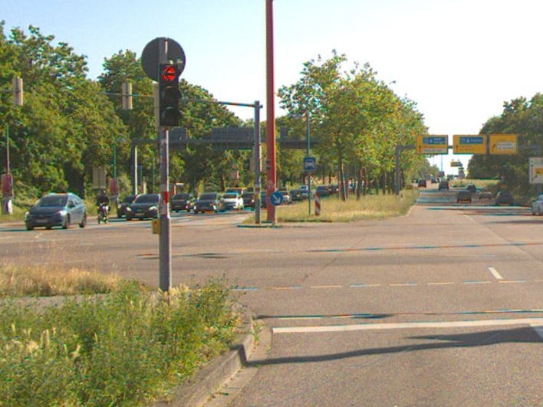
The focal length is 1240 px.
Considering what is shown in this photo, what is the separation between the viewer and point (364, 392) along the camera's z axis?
31.3ft

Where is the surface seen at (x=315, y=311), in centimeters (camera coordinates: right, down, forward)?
(57, 134, 1625)

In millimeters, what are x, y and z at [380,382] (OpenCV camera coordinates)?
(866, 1375, 9943)

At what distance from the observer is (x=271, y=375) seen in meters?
10.5

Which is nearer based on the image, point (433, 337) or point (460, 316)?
point (433, 337)

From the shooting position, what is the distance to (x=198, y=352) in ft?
31.4

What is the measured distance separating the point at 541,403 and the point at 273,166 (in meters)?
49.9

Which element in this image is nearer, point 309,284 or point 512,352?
point 512,352

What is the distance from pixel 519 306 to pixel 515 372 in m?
6.55

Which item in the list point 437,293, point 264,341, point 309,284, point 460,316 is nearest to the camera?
point 264,341

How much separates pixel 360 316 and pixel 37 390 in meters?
8.53

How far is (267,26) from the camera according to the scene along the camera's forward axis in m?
58.7

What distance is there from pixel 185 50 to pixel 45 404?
10.7m

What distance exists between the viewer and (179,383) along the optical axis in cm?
898

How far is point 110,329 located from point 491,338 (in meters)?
4.78

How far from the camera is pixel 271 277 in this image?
908 inches

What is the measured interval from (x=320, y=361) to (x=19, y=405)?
448 cm

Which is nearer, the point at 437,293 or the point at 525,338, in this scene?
the point at 525,338

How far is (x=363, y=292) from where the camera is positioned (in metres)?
19.6

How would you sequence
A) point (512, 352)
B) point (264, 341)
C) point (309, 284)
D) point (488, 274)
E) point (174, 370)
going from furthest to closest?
point (488, 274)
point (309, 284)
point (264, 341)
point (512, 352)
point (174, 370)

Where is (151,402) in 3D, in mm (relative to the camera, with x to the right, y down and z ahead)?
(-763, 1228, 8225)

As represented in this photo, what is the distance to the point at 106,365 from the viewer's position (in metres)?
8.17

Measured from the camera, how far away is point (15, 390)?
712cm
